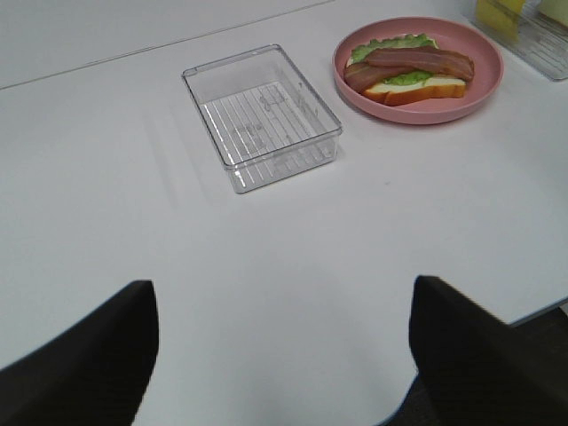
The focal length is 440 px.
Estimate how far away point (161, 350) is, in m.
0.369
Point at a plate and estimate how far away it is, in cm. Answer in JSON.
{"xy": [453, 35], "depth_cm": 60.5}
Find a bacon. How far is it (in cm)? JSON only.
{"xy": [427, 58], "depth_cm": 55.3}
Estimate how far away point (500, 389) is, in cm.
7.7
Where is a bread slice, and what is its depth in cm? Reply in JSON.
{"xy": [438, 86], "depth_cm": 53.7}
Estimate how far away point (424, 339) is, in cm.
11.1
